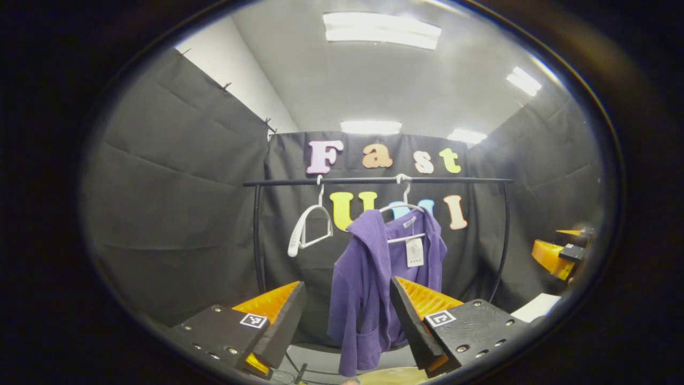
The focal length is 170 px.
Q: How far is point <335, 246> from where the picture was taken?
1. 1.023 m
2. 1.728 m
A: 1. 1.023 m
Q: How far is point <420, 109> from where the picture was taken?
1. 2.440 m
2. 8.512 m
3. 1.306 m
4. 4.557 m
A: 1. 2.440 m
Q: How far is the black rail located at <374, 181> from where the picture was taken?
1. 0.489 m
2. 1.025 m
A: 1. 0.489 m
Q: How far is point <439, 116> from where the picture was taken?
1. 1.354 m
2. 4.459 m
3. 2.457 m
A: 3. 2.457 m
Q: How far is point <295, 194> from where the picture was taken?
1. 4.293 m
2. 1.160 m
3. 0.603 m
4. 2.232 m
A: 2. 1.160 m
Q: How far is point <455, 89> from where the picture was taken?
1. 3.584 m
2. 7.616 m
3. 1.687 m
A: 3. 1.687 m
